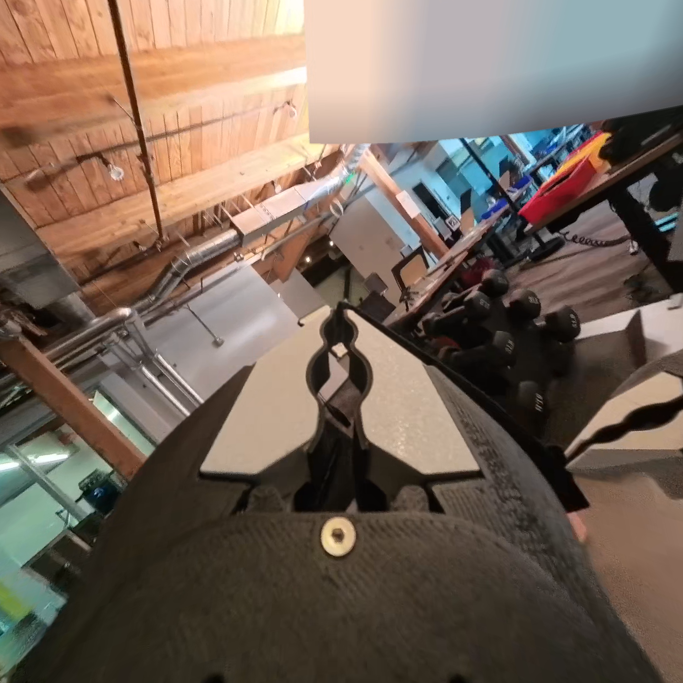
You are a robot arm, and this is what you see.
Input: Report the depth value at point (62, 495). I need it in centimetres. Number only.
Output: 306.2
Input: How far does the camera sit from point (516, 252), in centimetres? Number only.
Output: 415.0
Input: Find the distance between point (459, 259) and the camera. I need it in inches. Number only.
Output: 120.2
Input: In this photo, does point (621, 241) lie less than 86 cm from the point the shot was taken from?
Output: no
